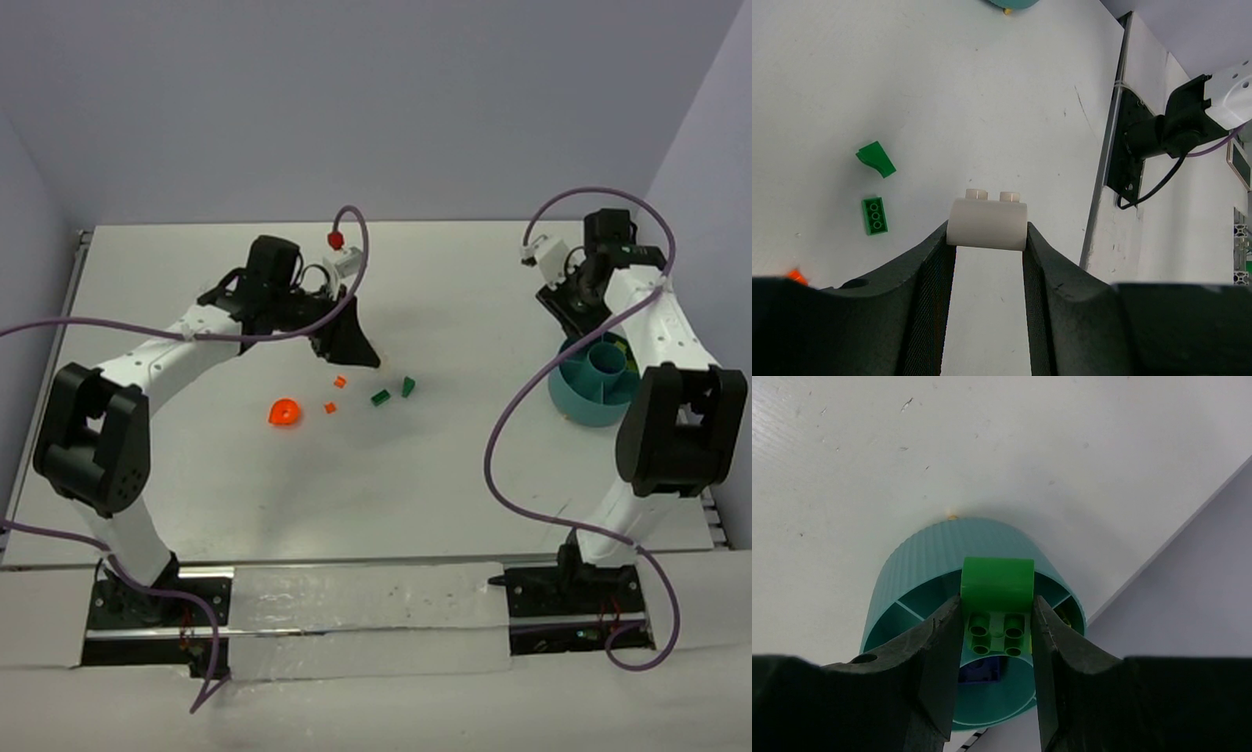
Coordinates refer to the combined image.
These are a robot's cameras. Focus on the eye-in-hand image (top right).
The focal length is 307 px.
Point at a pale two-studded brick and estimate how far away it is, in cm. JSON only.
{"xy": [986, 223], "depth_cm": 12.2}
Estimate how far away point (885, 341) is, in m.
0.060
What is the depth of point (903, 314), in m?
0.069
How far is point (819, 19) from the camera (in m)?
0.274
